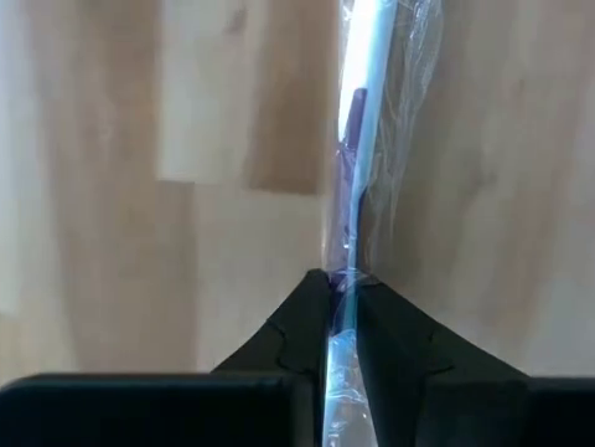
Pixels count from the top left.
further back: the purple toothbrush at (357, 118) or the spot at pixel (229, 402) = the purple toothbrush at (357, 118)
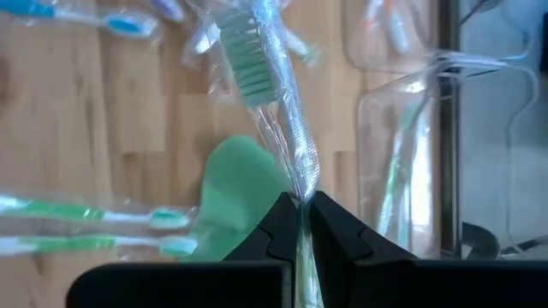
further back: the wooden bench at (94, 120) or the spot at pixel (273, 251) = the wooden bench at (94, 120)
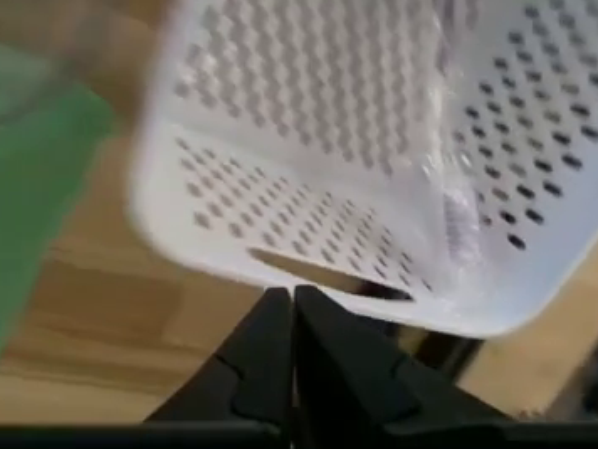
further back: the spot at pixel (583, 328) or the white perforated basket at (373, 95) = the spot at pixel (583, 328)
